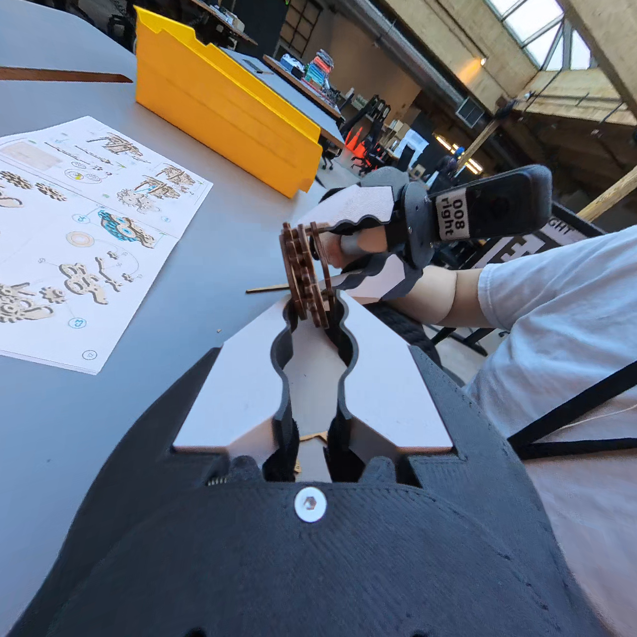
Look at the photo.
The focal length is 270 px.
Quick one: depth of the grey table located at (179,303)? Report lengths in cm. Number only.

20.9

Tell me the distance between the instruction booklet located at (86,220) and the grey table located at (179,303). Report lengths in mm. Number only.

92

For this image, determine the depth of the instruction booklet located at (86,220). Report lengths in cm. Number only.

20.2

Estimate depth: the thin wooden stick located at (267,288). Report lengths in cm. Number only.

27.7

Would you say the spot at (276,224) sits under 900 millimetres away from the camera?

yes

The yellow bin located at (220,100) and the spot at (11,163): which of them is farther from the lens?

yellow bin located at (220,100)

